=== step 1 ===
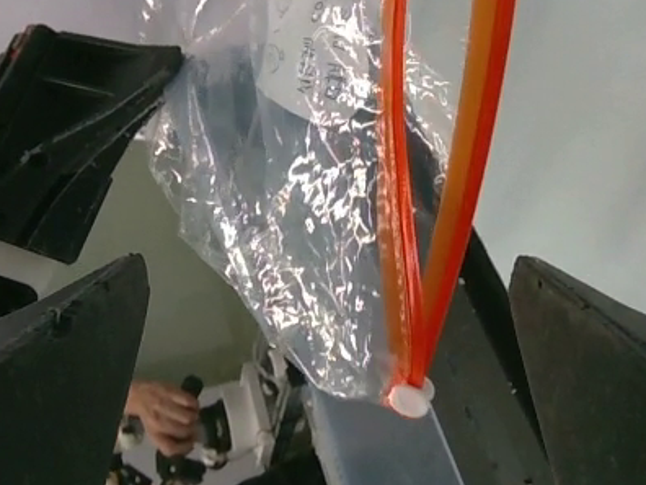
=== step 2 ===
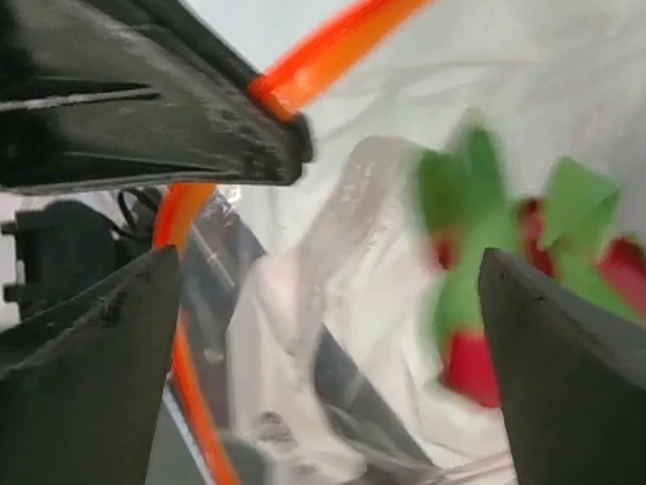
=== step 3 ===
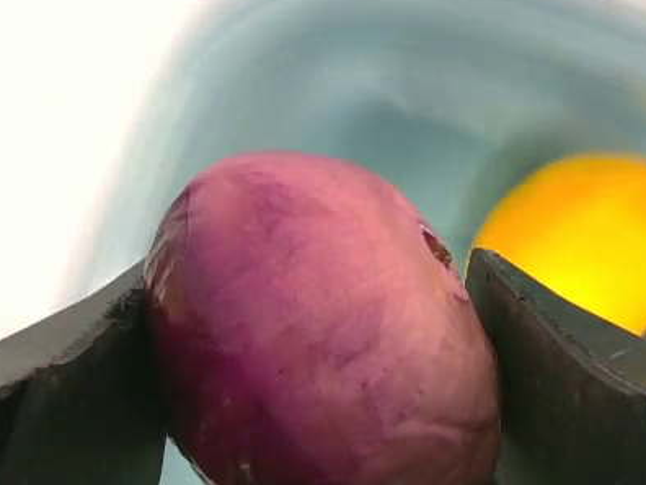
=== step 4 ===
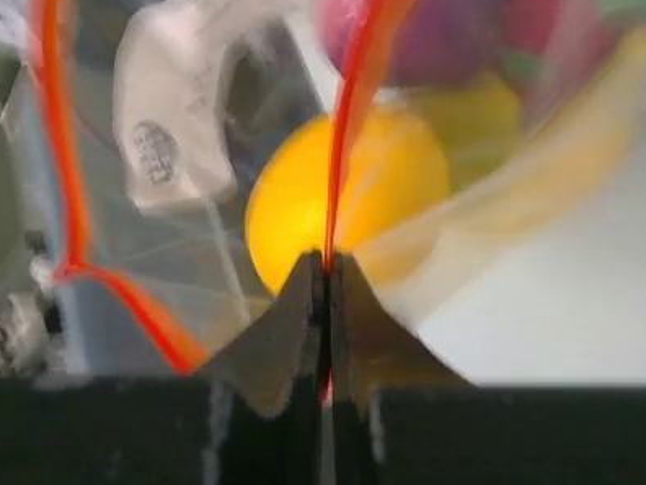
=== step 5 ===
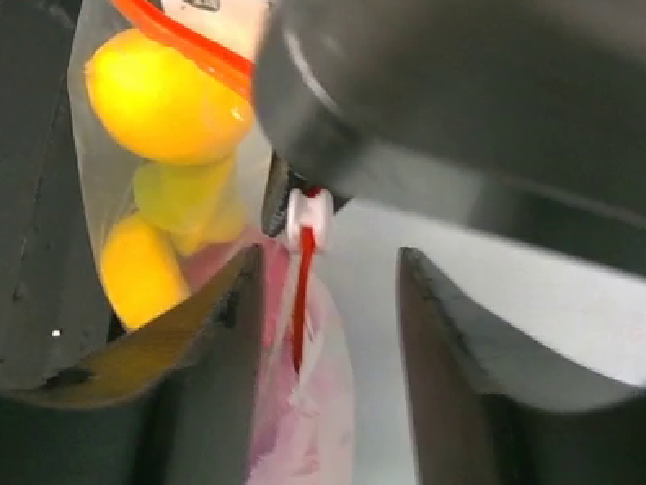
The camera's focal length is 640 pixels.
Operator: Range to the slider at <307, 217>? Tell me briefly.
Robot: 6.3 inches.
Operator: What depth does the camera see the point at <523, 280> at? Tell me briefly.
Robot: Around 18.1 inches.
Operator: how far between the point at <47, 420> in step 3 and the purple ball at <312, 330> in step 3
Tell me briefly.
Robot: Roughly 1.5 inches in a straight line.
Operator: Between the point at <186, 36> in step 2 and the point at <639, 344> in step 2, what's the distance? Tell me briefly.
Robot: 4.5 inches or so.
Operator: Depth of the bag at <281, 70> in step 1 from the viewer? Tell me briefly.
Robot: Roughly 8.7 inches.
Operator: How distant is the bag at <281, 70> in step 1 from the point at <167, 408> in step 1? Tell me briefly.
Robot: Roughly 33.9 inches.
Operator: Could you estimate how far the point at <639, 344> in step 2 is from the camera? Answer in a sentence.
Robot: The point at <639, 344> in step 2 sits about 3.5 inches away.
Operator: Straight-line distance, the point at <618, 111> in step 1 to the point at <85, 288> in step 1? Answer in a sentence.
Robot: It's about 9.5 inches.
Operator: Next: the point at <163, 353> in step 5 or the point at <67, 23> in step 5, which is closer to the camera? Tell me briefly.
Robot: Closer: the point at <163, 353> in step 5
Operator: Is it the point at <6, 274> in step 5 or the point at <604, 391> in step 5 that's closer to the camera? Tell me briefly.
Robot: The point at <604, 391> in step 5.
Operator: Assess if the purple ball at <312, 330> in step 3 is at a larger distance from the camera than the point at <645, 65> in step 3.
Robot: No
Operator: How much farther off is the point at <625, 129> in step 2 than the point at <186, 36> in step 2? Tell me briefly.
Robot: Something like 7.1 inches.
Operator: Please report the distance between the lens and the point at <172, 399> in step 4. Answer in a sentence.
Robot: That's 1.4 inches.
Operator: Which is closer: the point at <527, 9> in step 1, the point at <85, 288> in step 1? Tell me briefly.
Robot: Going with the point at <85, 288> in step 1.
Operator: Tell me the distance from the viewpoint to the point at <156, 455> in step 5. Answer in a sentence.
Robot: That's 2.5 inches.
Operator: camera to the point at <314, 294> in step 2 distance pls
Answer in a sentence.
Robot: The point at <314, 294> in step 2 sits about 18.3 inches away.
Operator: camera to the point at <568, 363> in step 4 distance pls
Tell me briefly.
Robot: 14.2 inches from the camera.
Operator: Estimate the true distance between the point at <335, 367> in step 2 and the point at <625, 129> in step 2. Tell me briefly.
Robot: Roughly 9.5 inches.
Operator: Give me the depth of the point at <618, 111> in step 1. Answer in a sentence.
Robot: Its depth is about 10.7 inches.
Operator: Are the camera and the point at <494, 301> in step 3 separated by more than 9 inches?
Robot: No
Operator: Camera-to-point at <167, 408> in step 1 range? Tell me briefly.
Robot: Maybe 39.1 inches.
